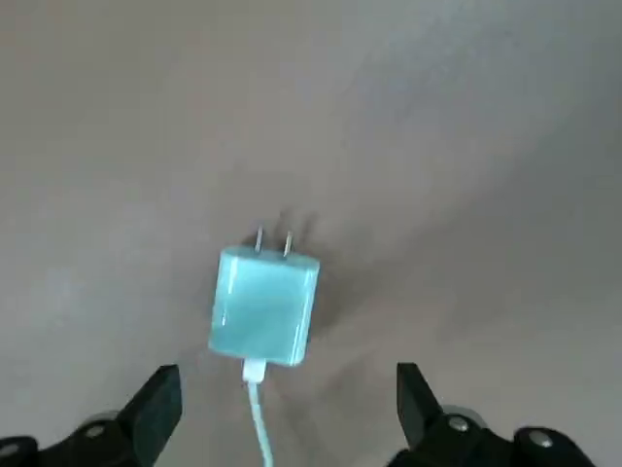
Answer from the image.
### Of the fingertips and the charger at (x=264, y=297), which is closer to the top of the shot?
The charger at (x=264, y=297).

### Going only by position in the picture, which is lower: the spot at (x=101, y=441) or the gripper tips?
The spot at (x=101, y=441).

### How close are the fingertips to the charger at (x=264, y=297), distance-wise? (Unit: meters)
0.031 meters.

